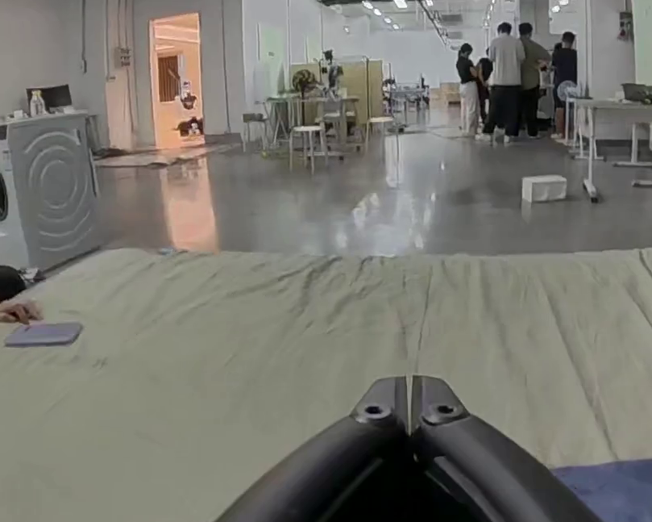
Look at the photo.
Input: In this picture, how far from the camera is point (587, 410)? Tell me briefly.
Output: The camera is 18.6 inches from point (587, 410).
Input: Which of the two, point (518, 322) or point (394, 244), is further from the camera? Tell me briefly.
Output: Point (394, 244) is further away.
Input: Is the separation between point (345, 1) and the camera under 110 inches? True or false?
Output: False.
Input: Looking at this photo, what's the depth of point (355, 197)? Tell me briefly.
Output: Estimated at 151.2 inches.
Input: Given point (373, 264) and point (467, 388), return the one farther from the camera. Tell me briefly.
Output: Point (373, 264) is further.
